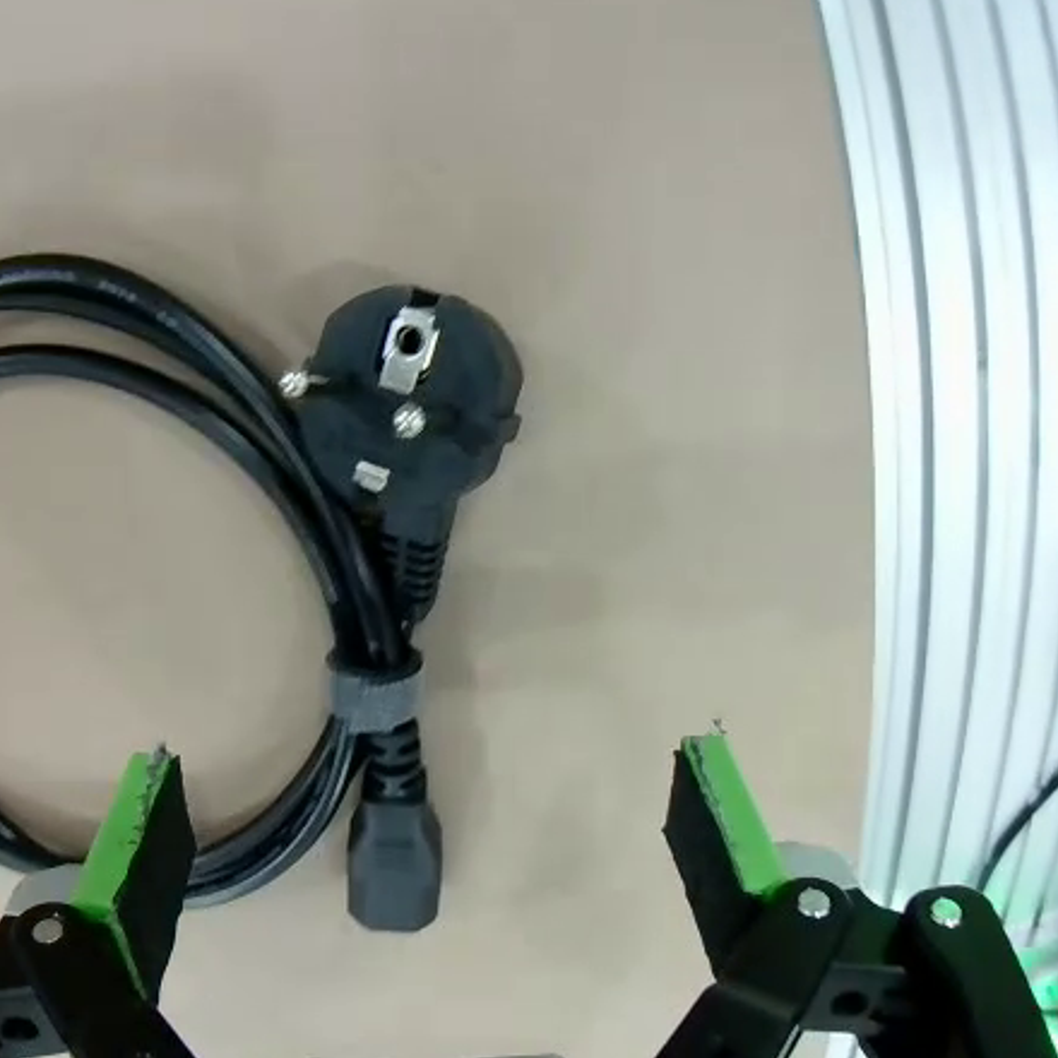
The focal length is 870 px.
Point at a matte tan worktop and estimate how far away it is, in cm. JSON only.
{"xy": [390, 73], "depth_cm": 15.7}
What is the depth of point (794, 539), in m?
0.184
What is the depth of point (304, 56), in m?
0.156
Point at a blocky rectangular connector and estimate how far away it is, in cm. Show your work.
Location: (393, 852)
Edges: (349, 866), (441, 866)
Apparent span = 441 - 349 = 92 px
Physical span ≈ 2.1 cm
Depth = focal length * physical span / apparent span = 870 * 2.1 / 92 = 19.9 cm
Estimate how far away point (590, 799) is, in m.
0.204
